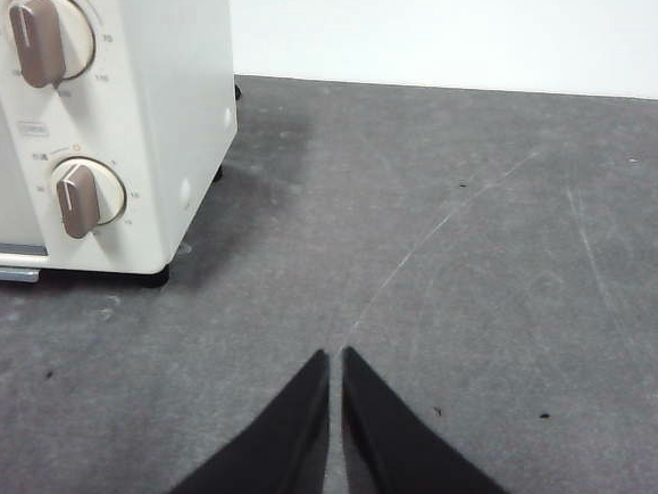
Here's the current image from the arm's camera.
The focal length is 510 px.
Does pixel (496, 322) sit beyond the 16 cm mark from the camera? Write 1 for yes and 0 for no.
1

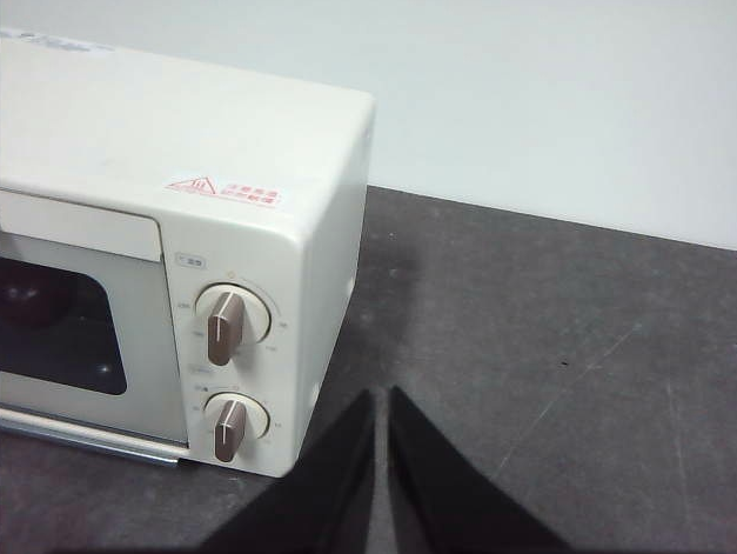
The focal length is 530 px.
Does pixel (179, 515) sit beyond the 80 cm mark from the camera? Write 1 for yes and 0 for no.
0

